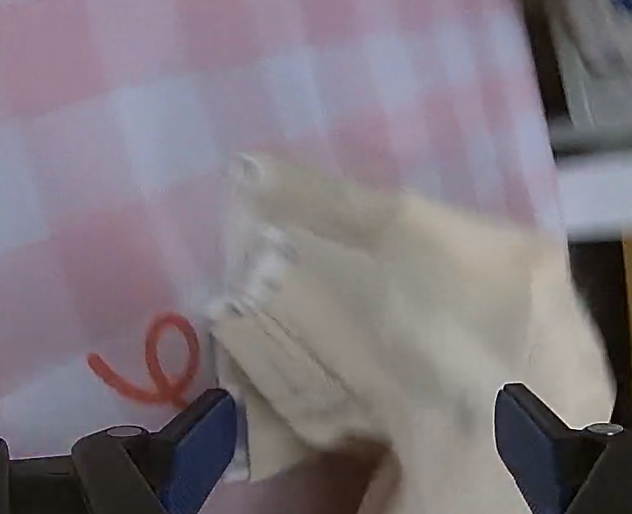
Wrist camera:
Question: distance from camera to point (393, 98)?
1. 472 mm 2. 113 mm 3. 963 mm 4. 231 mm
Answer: 4

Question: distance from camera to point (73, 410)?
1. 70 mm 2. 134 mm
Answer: 2

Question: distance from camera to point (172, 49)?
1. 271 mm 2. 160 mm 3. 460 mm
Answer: 2

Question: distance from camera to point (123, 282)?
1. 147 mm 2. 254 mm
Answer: 1

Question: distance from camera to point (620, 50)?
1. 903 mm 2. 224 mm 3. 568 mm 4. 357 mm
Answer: 4

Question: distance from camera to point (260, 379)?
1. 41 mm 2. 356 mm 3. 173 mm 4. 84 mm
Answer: 3

